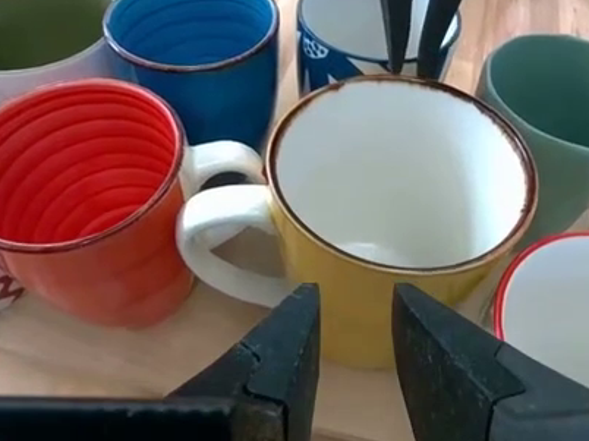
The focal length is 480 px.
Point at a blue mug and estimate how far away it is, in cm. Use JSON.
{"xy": [192, 22], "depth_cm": 26.7}
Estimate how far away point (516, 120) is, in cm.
21.1
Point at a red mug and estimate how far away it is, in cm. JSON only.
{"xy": [75, 173], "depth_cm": 22.0}
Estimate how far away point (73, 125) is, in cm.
20.8
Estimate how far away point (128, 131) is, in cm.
21.5
